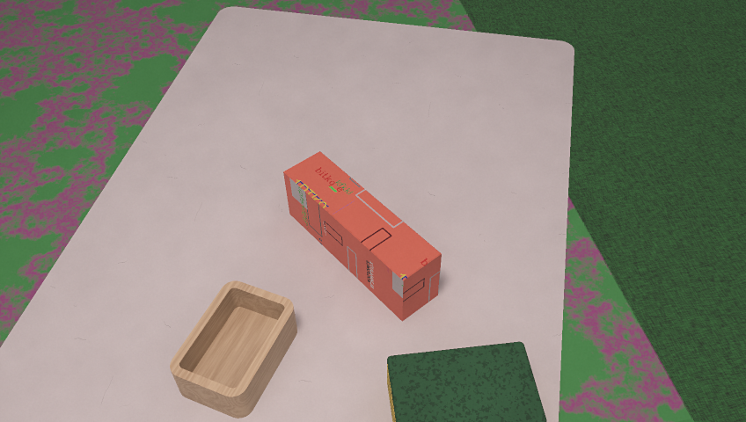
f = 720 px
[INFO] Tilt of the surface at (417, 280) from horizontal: 90°
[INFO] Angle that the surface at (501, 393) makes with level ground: 0°
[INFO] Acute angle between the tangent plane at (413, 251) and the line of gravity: 90°
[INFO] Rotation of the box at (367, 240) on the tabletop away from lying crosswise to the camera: 50°
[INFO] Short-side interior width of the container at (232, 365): 5 centimetres
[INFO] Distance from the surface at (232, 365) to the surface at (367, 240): 14 centimetres
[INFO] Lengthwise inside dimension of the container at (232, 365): 8 centimetres
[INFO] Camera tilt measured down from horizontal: 47°
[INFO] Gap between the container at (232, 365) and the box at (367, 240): 7 centimetres
